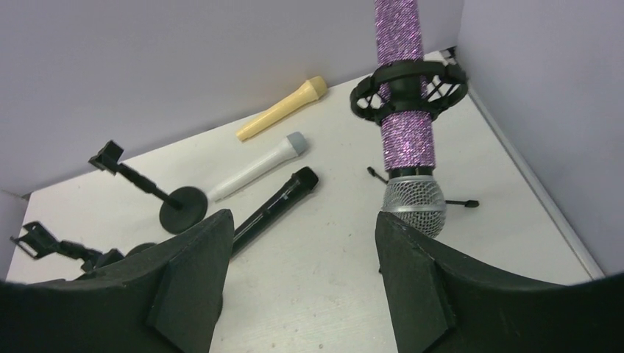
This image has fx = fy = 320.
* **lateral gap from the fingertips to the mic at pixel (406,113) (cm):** 7.9 right
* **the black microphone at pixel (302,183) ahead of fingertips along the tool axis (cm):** 29.2
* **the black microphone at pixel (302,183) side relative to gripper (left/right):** left
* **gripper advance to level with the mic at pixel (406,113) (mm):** 117
